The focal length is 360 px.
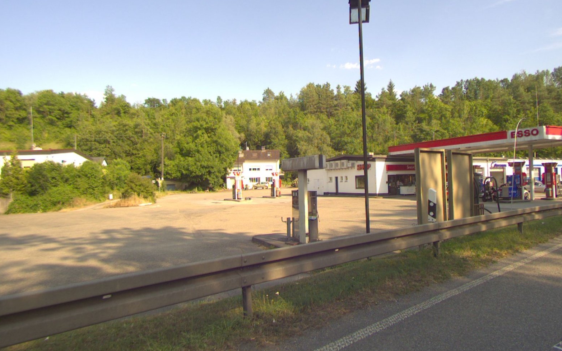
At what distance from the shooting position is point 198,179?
7038 cm

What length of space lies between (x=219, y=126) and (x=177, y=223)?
5326 centimetres

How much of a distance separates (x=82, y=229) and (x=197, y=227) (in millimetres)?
4998

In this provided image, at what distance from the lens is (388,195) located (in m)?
37.4

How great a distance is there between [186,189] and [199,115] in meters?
14.3

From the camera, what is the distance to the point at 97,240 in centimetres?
1240

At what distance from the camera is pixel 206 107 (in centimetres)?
6961

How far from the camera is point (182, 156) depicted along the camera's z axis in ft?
228

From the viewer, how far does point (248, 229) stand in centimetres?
1427

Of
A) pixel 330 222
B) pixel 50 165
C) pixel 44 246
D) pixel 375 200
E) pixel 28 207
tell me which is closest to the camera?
pixel 44 246

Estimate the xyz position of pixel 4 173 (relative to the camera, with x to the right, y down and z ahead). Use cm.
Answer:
(-3043, -19, 3897)

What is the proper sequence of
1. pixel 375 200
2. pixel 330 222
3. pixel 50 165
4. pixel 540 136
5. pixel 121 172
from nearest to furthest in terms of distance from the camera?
1. pixel 330 222
2. pixel 540 136
3. pixel 375 200
4. pixel 50 165
5. pixel 121 172

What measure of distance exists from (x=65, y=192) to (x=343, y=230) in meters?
37.5

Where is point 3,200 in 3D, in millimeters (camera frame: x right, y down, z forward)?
(-29998, 2598, 38432)

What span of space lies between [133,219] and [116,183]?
4240cm

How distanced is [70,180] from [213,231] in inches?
1451

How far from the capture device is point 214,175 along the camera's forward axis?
69341 mm

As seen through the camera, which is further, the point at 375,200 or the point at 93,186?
the point at 93,186

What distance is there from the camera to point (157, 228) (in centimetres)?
1548

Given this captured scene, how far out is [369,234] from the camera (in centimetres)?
1217

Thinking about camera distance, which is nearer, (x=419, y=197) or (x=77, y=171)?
(x=419, y=197)

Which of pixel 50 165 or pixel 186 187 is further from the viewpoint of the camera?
pixel 186 187

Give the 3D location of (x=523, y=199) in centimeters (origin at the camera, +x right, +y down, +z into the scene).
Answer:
(1915, 179, 2834)
